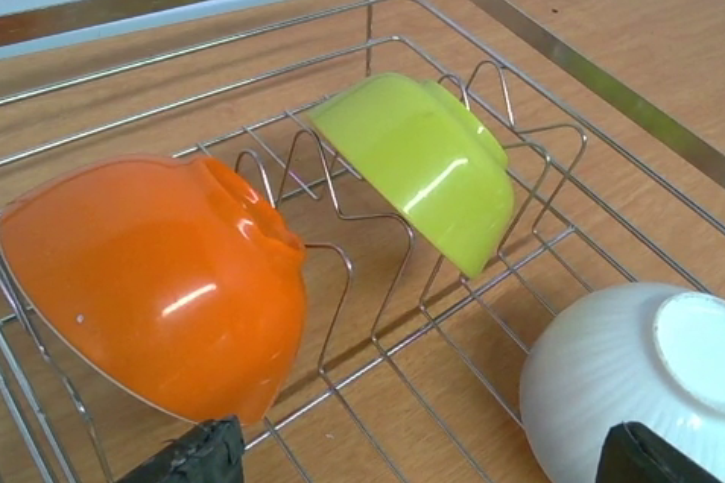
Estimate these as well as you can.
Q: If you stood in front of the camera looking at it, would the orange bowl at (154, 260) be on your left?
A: no
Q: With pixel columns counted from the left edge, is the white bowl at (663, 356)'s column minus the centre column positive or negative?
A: positive
